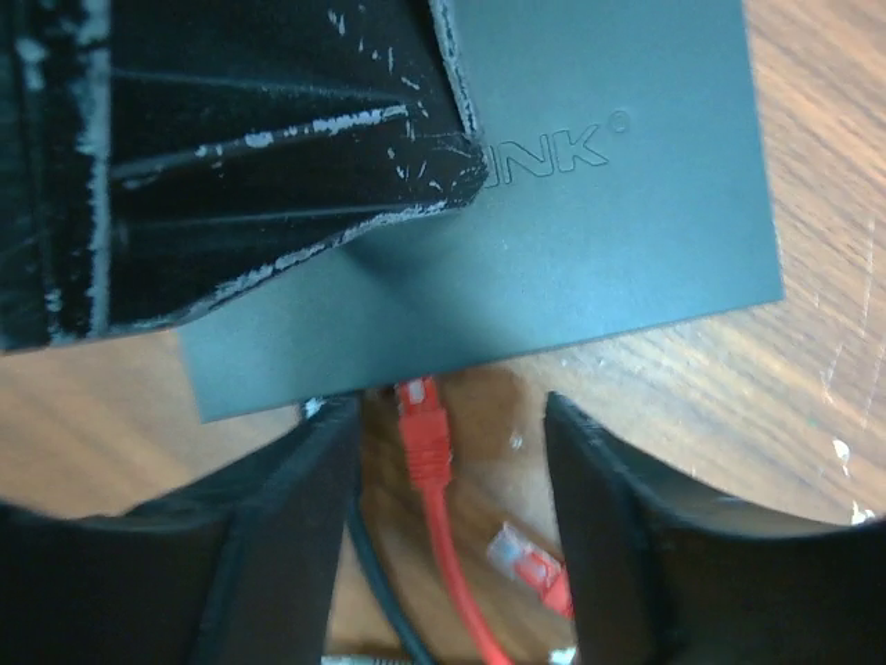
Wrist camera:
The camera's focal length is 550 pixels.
Q1. Pushed sideways the short way to the frame's border, which border does the box at <580, 208> hit, left or right?
A1. Right

Q2. If this photo were rotated 90 degrees clockwise, would the box at <580, 208> end up nearer the top or bottom?
A2. Bottom

